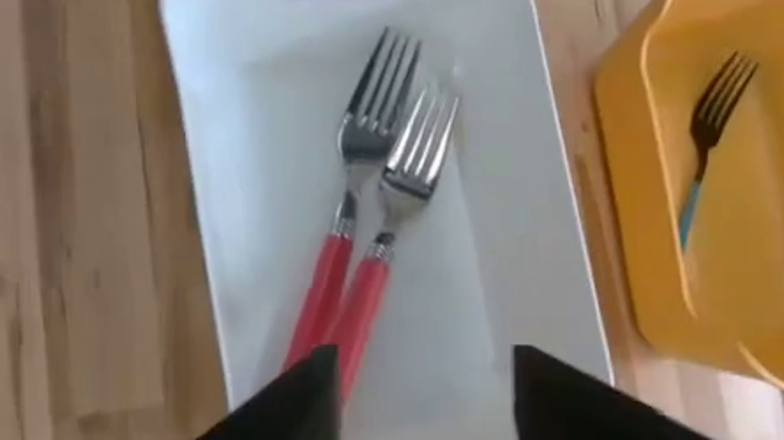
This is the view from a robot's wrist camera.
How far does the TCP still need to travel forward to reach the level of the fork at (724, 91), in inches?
10.1 inches
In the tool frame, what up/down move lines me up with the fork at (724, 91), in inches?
1.4 inches up
